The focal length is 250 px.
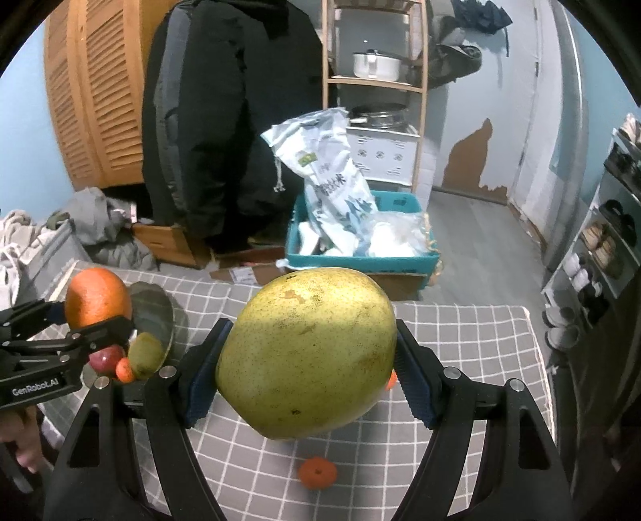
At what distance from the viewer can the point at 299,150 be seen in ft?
1.595

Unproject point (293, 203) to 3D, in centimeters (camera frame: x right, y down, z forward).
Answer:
(-4.5, -15.4, 66.8)

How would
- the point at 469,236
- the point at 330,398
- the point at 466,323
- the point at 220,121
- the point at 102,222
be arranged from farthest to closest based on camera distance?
the point at 469,236 > the point at 102,222 > the point at 220,121 > the point at 466,323 > the point at 330,398

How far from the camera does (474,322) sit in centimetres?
35.3

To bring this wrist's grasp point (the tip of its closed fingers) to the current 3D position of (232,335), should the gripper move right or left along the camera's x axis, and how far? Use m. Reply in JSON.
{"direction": "left", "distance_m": 0.031}

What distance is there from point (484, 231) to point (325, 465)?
144.5cm

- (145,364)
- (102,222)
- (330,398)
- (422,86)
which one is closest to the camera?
(330,398)

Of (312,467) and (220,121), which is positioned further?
(220,121)

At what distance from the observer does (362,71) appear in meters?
0.567

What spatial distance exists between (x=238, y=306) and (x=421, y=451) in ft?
1.207

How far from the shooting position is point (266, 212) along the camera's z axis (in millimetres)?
686

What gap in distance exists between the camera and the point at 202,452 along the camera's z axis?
227 mm

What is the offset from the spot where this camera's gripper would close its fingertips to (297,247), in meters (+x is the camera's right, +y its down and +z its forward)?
(-0.031, -0.066, 0.475)

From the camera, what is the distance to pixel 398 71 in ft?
1.831

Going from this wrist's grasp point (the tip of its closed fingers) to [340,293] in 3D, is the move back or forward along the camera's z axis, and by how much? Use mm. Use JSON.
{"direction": "back", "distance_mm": 40}

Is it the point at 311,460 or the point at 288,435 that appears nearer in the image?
the point at 288,435

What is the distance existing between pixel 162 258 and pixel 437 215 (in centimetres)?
146.7

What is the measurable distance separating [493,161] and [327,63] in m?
1.375

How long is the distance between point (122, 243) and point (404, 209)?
1.095 meters

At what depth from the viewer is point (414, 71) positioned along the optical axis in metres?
0.586

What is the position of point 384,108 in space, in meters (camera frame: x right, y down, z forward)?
(0.252, -0.514, 0.699)

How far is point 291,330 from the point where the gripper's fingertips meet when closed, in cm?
5.2

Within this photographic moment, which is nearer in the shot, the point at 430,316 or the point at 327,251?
the point at 430,316

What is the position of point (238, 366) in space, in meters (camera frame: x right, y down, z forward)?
(-0.025, 0.037, 0.078)

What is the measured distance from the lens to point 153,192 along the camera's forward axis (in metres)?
0.630

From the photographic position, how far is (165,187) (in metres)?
0.615

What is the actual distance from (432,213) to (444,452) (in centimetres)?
146.3
